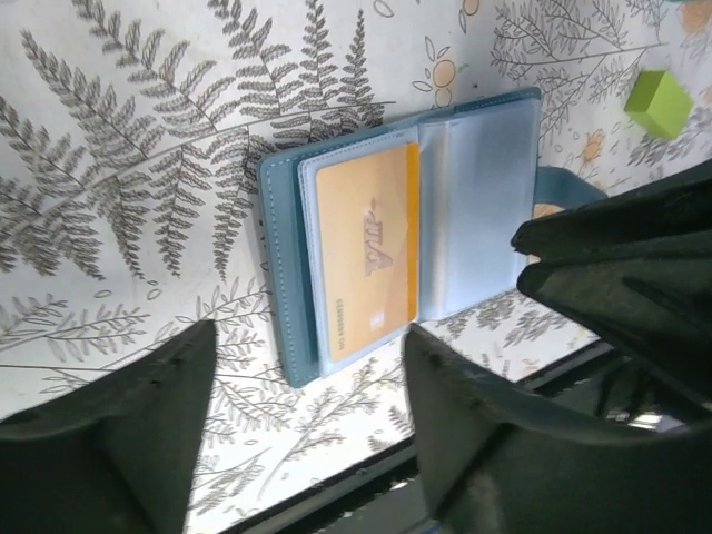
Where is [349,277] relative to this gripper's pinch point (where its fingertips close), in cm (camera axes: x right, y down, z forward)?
(1.3, -1.6, 4.8)

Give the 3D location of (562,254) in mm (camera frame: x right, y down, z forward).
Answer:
(86, -5, 210)

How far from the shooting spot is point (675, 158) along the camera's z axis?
1.179 ft

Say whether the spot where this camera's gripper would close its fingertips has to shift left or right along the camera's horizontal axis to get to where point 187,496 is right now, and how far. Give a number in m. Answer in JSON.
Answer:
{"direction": "left", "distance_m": 0.025}

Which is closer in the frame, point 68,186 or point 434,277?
point 68,186

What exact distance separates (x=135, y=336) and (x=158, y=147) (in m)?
0.067

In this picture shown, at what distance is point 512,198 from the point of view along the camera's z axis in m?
0.240

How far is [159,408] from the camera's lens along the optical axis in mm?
88

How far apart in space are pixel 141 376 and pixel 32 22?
0.100m

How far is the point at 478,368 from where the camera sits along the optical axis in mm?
109

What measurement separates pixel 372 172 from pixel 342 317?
0.060m

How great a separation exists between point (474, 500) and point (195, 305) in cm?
12.4

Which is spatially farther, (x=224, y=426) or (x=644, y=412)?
(x=644, y=412)

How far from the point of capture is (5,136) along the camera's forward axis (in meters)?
0.123

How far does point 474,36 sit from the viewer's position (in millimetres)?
211

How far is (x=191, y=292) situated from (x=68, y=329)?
4.2 centimetres

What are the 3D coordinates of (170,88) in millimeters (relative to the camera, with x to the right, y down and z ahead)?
(-58, -56, 145)

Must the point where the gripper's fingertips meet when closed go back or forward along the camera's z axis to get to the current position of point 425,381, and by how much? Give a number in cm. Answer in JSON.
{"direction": "back", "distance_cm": 3.3}

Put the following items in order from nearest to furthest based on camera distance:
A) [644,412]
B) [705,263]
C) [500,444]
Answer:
[500,444], [705,263], [644,412]

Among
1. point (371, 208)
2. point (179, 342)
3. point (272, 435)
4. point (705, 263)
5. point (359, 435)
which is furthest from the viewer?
point (359, 435)

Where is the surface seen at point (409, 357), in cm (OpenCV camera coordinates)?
(1.5, 2.5, 13.3)

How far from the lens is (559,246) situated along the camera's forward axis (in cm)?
20.8

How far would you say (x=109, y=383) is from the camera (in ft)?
0.288

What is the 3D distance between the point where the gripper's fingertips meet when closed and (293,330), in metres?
0.048

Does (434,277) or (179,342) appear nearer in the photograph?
(179,342)

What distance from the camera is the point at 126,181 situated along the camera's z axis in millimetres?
145
